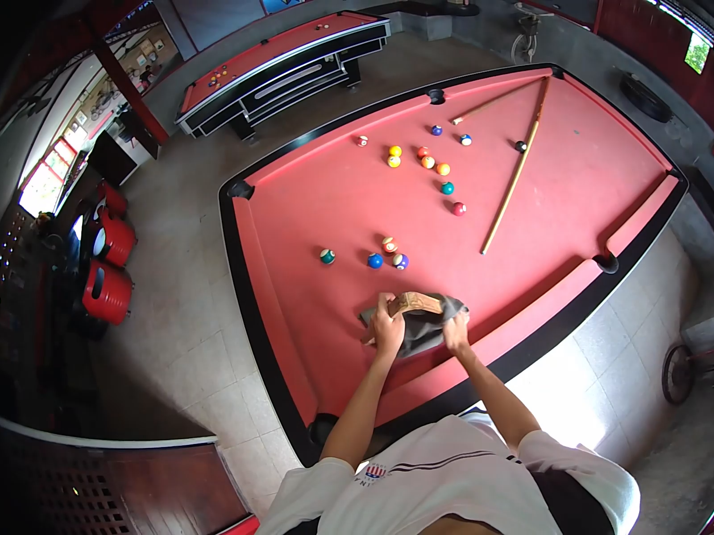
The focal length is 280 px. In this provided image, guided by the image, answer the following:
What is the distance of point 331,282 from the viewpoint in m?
0.824

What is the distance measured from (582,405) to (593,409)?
99mm

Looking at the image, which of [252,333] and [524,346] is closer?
[524,346]

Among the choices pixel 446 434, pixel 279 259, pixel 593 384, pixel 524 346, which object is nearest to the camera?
pixel 446 434

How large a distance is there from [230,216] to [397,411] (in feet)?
3.006

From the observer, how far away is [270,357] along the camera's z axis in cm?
74.1

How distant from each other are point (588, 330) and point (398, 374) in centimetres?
129.7

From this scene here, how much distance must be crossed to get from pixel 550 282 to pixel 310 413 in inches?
31.07

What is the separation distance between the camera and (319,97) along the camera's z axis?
235.8 cm

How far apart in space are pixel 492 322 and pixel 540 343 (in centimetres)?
15.5

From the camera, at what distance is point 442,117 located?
3.324 feet

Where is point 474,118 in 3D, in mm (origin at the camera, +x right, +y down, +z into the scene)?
(484, -643, 966)

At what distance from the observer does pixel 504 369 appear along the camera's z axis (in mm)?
575

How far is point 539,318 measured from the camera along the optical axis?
61.6cm

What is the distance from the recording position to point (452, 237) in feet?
2.602

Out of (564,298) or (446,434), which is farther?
(564,298)

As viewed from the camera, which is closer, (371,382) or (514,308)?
(371,382)

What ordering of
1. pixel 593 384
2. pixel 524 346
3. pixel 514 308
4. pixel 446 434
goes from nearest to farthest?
pixel 446 434 < pixel 524 346 < pixel 514 308 < pixel 593 384

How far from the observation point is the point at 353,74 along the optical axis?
225.7cm

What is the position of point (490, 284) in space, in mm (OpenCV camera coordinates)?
(380, 49, 715)

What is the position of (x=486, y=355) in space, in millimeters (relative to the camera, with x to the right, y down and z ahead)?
(322, 224, 610)

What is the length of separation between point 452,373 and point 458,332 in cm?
14.2

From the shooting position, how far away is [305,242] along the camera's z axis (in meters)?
0.895
